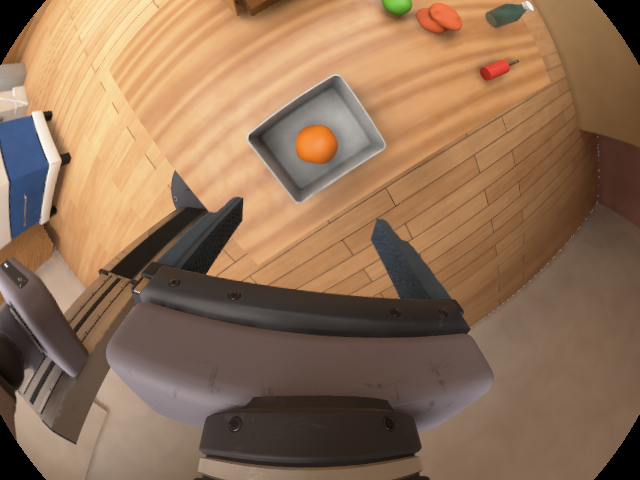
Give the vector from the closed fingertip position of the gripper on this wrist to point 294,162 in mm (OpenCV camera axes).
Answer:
(-34, -115, 157)

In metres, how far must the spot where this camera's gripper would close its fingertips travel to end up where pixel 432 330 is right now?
0.157

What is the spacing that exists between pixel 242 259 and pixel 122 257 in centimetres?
80.6

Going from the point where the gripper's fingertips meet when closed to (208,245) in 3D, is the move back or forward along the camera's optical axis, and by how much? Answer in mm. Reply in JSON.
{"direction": "back", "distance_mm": 84}

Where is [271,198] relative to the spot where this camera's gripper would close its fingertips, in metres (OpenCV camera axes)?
(-0.080, -0.057, 0.188)

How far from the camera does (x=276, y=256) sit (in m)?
1.308

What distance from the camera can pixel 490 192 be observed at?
1161 mm

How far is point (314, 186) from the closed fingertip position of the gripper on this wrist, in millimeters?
155

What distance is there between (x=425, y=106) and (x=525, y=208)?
1.732 metres

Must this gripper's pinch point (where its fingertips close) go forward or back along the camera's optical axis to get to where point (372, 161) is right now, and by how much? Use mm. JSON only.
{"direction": "forward", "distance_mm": 164}

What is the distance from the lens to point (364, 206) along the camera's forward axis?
3.896ft

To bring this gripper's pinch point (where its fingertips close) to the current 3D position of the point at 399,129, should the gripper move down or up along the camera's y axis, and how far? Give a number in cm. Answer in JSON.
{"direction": "up", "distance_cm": 17.9}

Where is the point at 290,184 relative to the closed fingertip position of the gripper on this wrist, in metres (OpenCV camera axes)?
(-0.038, -0.070, 0.141)

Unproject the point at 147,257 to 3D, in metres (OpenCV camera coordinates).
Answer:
(-0.567, 0.058, 0.565)

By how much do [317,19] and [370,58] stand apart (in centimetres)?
12.1

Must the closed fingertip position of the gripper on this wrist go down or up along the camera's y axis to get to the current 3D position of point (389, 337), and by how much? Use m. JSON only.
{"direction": "down", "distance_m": 0.053}

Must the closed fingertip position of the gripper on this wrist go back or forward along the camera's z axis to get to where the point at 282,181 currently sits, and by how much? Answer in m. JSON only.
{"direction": "forward", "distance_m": 0.105}

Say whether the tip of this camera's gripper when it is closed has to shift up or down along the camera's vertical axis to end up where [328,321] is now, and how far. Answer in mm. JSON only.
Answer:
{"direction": "down", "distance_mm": 46}

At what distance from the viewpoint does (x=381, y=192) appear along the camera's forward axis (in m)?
1.153

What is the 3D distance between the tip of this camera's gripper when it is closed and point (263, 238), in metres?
0.248
